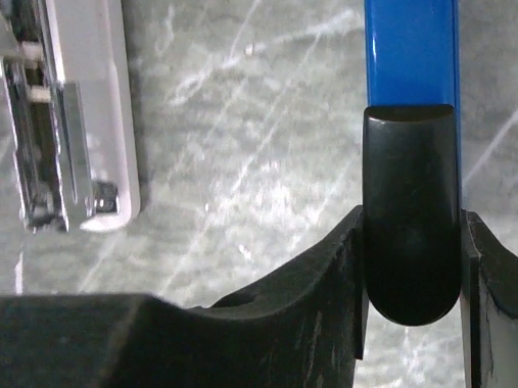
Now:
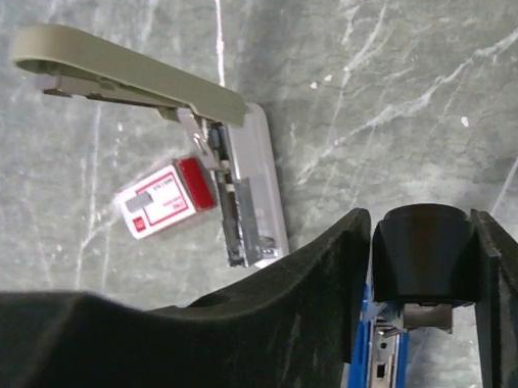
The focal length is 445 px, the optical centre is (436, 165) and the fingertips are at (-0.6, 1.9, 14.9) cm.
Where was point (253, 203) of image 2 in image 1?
[84, 126]
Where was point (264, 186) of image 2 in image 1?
[105, 99]
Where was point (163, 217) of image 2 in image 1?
out of view
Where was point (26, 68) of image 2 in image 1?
out of view
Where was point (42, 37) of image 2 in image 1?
out of view
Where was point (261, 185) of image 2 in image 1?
[100, 97]
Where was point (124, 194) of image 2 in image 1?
out of view
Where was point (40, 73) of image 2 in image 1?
out of view
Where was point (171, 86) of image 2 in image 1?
out of view
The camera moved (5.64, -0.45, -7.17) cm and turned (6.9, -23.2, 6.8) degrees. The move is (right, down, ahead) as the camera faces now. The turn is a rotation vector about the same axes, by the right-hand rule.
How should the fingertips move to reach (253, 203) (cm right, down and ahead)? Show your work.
Same point in image 1: (84, 126)
Lens distortion: small
With the camera's turn undone = (84, 126) rotated by (-6.9, 23.2, -6.8) degrees = (316, 207)
Parallax in x = 316 - 253 = 63 px
Pixels from centre = 316 - 436 = -120 px
Depth = (focal length * move right - pixels from centre * move ahead) / parallax = (445 * 5.64 - (-120) * (-7.17)) / 63 = (2509.8 - 860.4) / 63 = 1649.4 / 63 = 26.2 cm
Right of the camera = (x - centre x) * depth / focal length = (253 - 436) * 26.2 / 445 = -10.8 cm
Down from the camera = (y - centre y) * depth / focal length = (203 - 165) * 26.2 / 445 = 2.2 cm
From the fingertips = (right, down, depth) - fingertips = (-10.8, 2.2, 26.2) - (-0.6, 1.9, 14.9) = (-10.2, 0.3, 11.3) cm
Between the fingers? no
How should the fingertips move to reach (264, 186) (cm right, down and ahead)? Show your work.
Same point in image 1: (105, 99)
Lens distortion: small
With the camera's turn undone = (105, 99) rotated by (-6.9, 23.2, -6.8) degrees = (329, 183)
Parallax in x = 329 - 264 = 65 px
Pixels from centre = 329 - 436 = -107 px
Depth = (focal length * move right - pixels from centre * move ahead) / parallax = (445 * 5.64 - (-107) * (-7.17)) / 65 = (2509.8 - 767.19) / 65 = 1742.61 / 65 = 26.8 cm
Right of the camera = (x - centre x) * depth / focal length = (264 - 436) * 26.8 / 445 = -10.4 cm
Down from the camera = (y - centre y) * depth / focal length = (186 - 165) * 26.8 / 445 = 1.3 cm
From the fingertips = (right, down, depth) - fingertips = (-10.4, 1.3, 26.8) - (-0.6, 1.9, 14.9) = (-9.8, -0.6, 11.9) cm
Between the fingers? no
